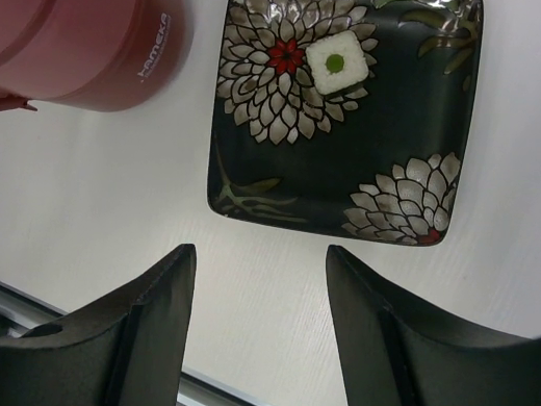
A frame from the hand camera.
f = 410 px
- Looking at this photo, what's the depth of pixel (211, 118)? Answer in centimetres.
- The camera is 35.4 cm from pixel (211, 118).
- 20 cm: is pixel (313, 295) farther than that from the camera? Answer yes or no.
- yes
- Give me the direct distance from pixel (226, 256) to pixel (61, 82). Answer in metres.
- About 0.190 m, straight-line.
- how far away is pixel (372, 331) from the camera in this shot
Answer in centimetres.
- It's roughly 8.9 cm from the lens.
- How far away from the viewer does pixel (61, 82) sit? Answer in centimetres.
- Pixel (61, 82) sits about 24.9 cm away.
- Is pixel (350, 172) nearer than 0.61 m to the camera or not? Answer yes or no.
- yes
